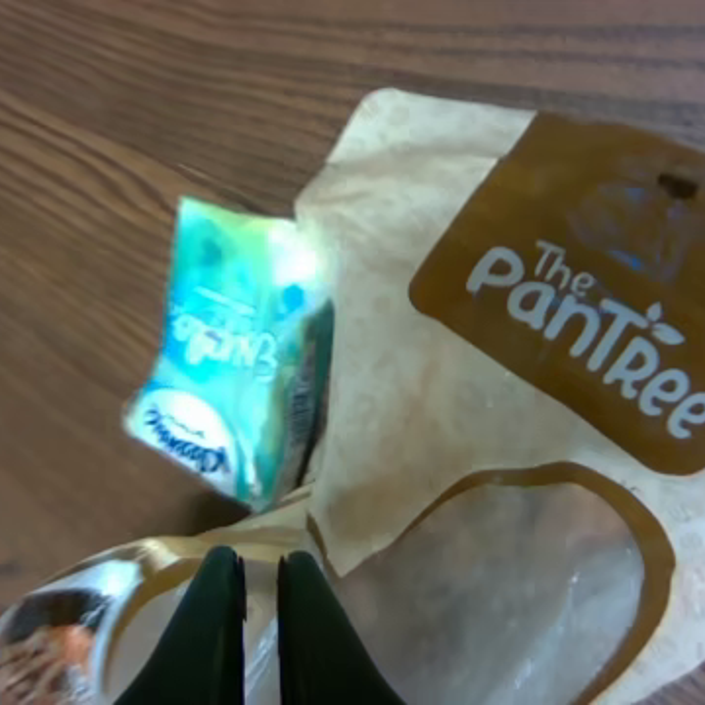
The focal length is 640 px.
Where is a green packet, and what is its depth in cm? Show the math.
Location: (230, 400)
Edges: (206, 479), (272, 219)
Apparent size = sqrt((272 - 206)^2 + (479 - 219)^2) = 268 px
True size ≈ 7.1 cm
Distance from the camera = focal length * true size / apparent size = 640 * 7.1 / 268 = 17.0 cm
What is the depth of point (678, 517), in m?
0.131
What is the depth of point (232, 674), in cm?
6.2
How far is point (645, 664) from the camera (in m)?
0.146
